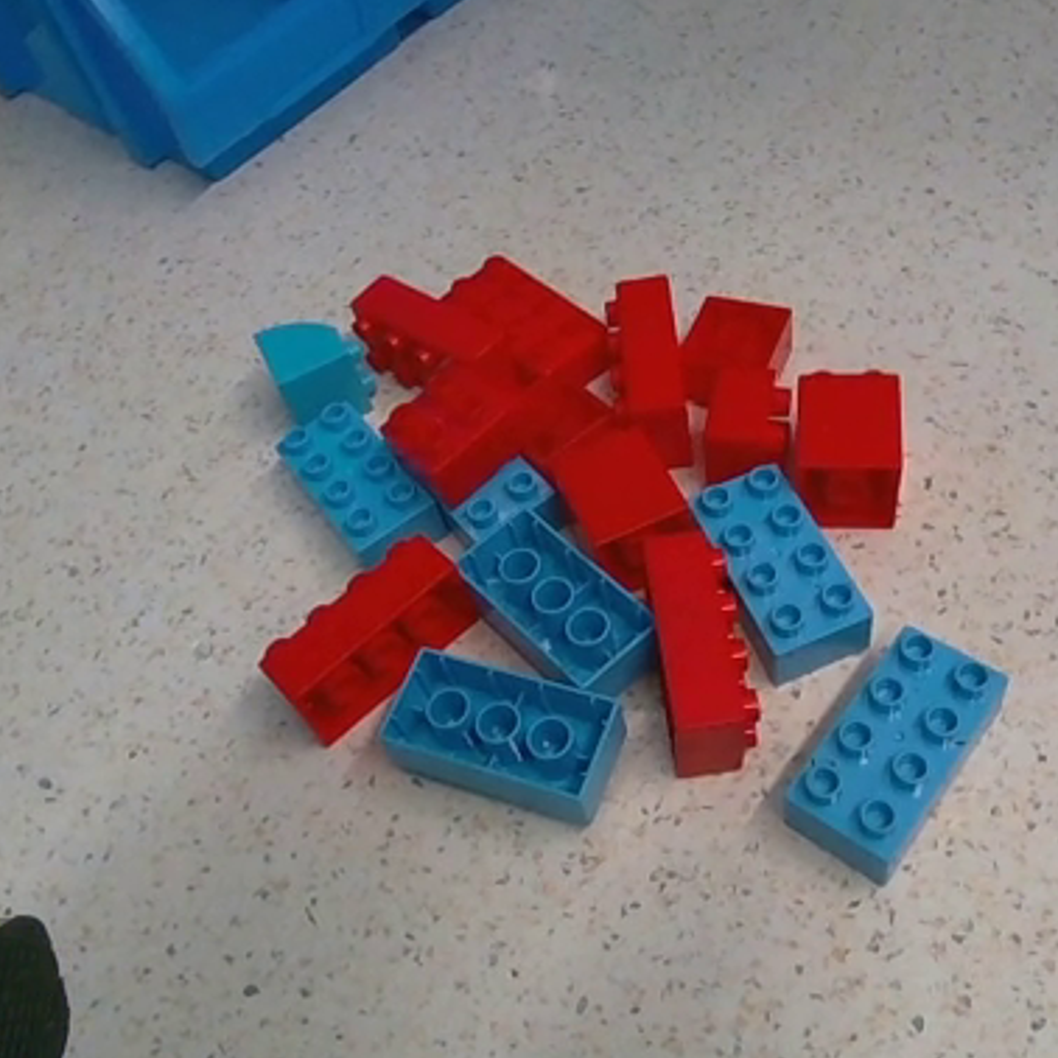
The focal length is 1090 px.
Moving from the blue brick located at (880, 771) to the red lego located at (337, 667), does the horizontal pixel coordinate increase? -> no
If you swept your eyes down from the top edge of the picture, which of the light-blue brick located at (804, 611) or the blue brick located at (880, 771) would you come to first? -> the light-blue brick
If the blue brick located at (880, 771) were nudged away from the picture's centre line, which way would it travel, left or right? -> right
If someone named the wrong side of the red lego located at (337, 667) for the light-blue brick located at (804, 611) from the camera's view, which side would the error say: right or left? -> left
